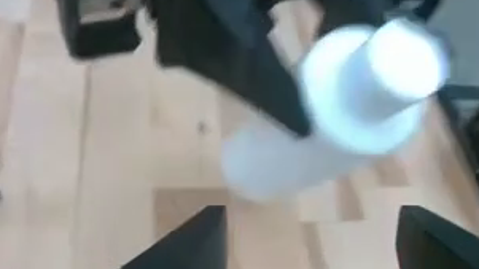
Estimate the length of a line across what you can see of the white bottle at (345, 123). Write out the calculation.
Actual size ≈ 4.1 cm
Edges: (297, 79), (381, 156)
Size in pixels = sqrt((381 - 297)^2 + (156 - 79)^2) = 114 px
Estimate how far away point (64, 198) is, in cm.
29.7
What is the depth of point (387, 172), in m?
0.371
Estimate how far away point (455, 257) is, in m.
0.081
